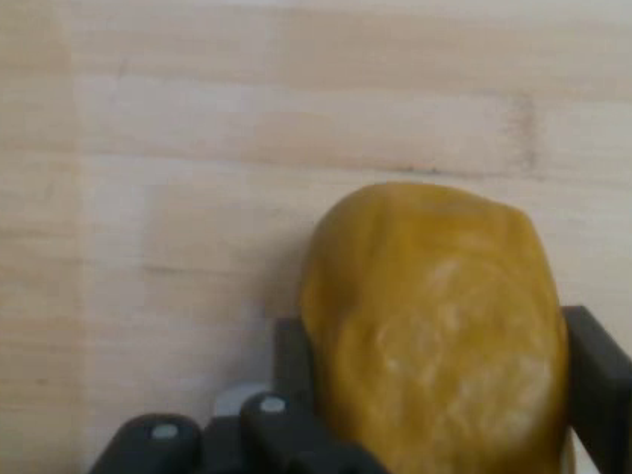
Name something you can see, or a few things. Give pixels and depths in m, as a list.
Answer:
- mango (437, 333): 0.175 m

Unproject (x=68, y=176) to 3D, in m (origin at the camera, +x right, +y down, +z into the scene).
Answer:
(-0.069, -0.017, 0.251)

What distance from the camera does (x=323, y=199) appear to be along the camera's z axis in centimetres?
25.2

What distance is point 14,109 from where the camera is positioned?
0.256 meters

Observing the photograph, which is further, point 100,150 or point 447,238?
point 100,150

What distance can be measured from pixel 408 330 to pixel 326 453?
0.194 ft

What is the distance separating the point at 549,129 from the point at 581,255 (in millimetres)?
36

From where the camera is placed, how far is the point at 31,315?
24.1 cm

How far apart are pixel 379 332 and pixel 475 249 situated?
28mm

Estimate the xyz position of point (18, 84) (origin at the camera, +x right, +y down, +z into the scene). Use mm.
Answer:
(-85, -44, 258)

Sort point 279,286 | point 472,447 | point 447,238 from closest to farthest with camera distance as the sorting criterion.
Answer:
1. point 472,447
2. point 447,238
3. point 279,286

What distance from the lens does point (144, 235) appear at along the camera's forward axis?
0.247 meters

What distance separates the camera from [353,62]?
0.861 ft

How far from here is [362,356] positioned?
17.2 cm

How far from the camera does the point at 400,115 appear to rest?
25.9 centimetres

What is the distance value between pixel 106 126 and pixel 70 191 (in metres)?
0.021

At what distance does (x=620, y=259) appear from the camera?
0.250 meters

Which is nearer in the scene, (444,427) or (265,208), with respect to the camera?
(444,427)
